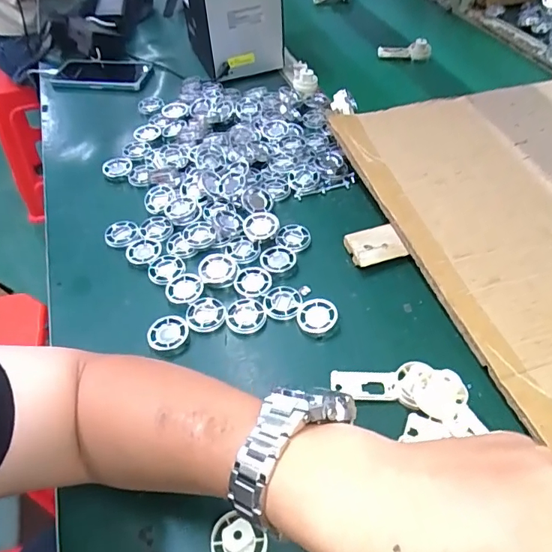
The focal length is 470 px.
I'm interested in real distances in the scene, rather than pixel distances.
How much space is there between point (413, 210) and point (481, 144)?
17.4 centimetres

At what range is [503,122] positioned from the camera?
65.5 centimetres

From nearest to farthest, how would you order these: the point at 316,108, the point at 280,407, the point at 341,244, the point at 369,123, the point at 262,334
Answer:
the point at 280,407
the point at 262,334
the point at 341,244
the point at 369,123
the point at 316,108

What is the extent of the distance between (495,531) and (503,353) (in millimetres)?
282

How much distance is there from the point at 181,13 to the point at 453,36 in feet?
2.014

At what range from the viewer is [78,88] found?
80.5 cm

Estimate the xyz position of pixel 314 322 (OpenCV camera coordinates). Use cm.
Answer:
(3.8, 4.6, 46.3)

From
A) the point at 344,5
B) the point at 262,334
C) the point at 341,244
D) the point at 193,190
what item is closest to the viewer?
the point at 262,334

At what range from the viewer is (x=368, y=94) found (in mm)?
910

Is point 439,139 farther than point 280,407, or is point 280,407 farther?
point 439,139

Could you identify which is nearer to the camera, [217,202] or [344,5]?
[217,202]

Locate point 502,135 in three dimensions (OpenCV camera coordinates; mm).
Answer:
(301, -187, 633)

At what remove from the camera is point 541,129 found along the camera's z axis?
0.649m

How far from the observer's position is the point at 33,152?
5.138ft

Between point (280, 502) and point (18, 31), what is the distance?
1392mm

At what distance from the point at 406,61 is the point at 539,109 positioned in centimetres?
31.4

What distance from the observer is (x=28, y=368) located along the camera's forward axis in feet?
1.001

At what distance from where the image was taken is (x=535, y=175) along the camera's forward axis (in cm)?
58.1

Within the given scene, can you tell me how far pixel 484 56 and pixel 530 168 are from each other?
1.711 ft

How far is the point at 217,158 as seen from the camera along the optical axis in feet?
2.027

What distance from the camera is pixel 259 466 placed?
0.717ft

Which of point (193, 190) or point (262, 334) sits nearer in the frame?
point (262, 334)

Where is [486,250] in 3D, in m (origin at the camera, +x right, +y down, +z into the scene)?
(0.222, -0.026, 0.501)
